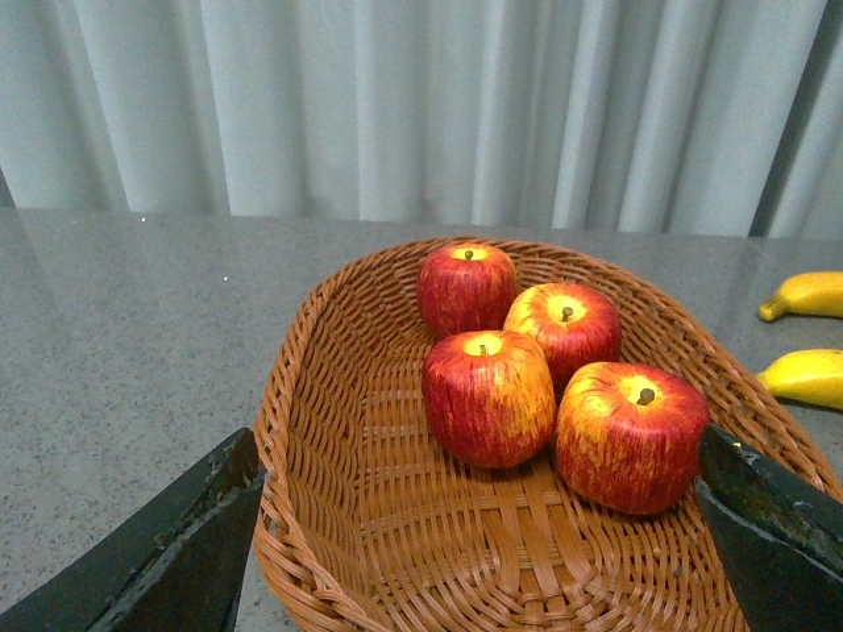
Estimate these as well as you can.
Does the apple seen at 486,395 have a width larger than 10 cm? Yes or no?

No

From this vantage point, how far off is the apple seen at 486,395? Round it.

25 cm

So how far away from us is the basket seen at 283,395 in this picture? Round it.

24 cm

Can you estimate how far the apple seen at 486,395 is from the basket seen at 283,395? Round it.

9 cm

